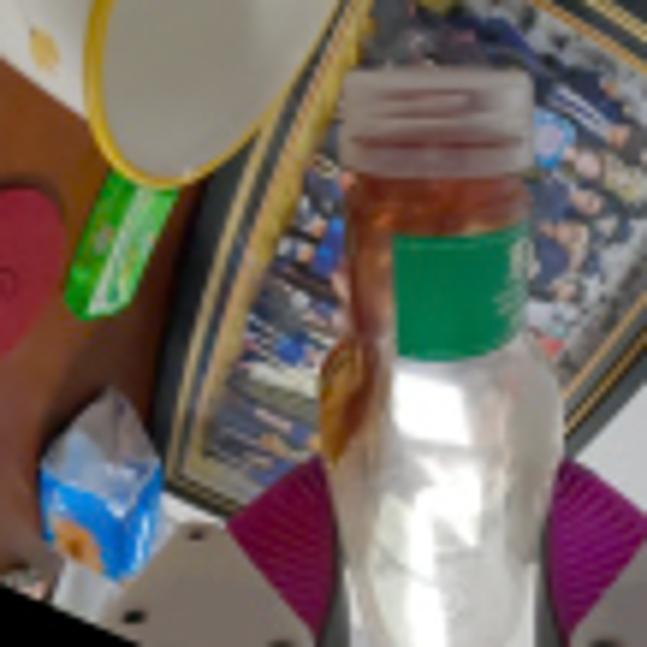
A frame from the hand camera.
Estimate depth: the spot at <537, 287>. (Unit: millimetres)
Approximately 331 millimetres

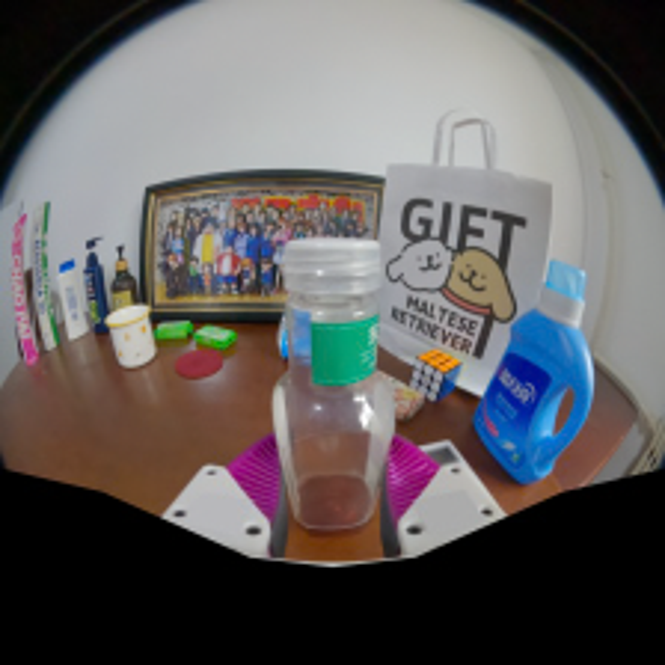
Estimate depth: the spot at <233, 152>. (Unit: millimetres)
Approximately 488 millimetres

